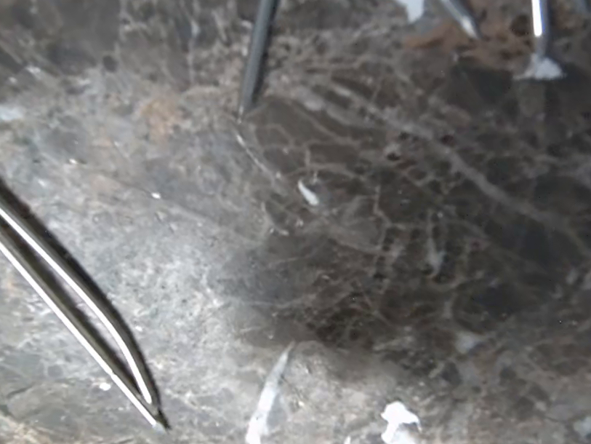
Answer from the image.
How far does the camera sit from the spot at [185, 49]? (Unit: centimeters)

10.5cm

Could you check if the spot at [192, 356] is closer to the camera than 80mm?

No

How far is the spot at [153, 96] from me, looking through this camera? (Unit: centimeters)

10.7cm

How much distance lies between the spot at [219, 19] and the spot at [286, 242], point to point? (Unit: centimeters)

4.6cm

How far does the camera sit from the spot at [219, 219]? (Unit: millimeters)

113mm

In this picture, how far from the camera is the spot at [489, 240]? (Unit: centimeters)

11.1cm

